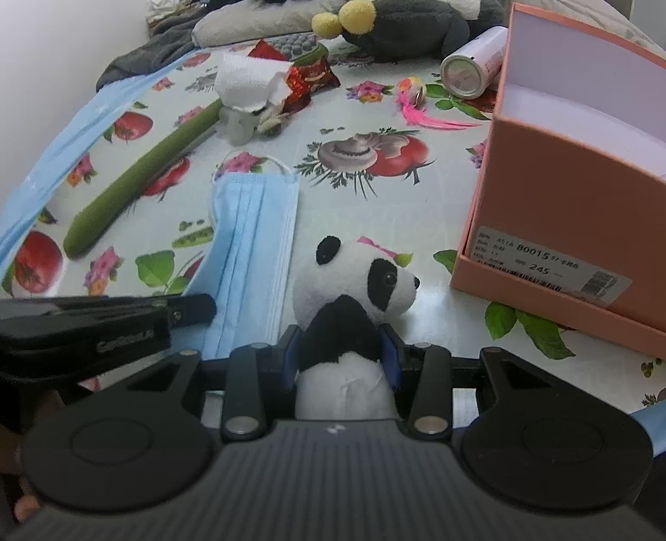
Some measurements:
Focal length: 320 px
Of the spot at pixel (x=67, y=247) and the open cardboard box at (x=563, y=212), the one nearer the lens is the open cardboard box at (x=563, y=212).
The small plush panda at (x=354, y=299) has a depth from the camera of 13.3 cm.
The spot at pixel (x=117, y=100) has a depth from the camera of 53.5 cm.
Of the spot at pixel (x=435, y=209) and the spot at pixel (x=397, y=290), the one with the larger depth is the spot at pixel (x=435, y=209).
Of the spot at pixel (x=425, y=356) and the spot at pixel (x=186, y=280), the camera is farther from the spot at pixel (x=186, y=280).
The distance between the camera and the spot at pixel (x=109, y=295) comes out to 24.3 cm.
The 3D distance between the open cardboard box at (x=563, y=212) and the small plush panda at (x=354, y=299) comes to 9.9 cm.
